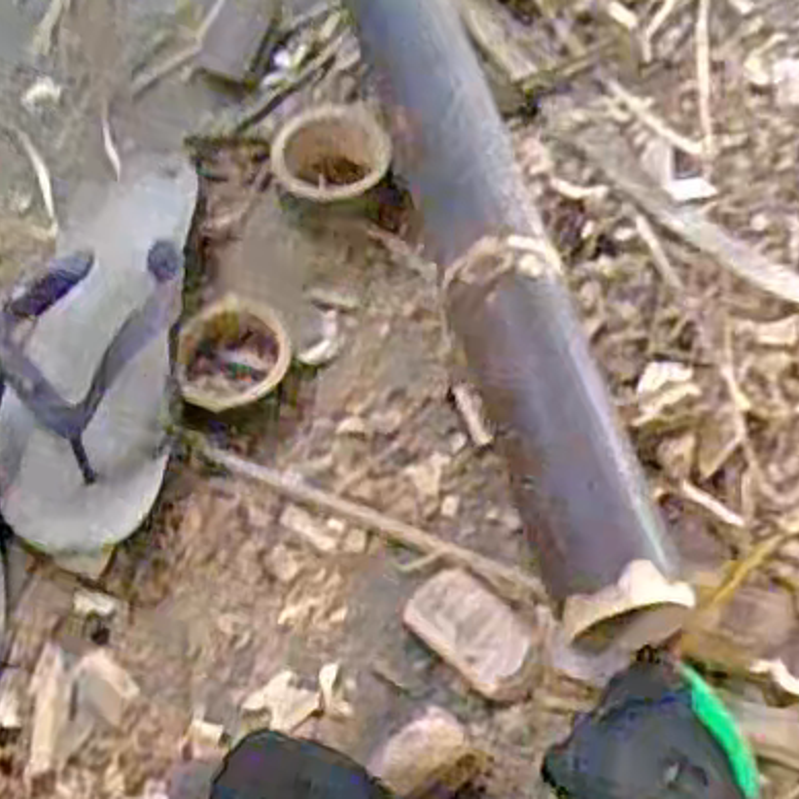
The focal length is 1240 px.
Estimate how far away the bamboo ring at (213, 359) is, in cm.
65.5
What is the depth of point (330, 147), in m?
0.719
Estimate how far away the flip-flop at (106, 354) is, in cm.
66.3
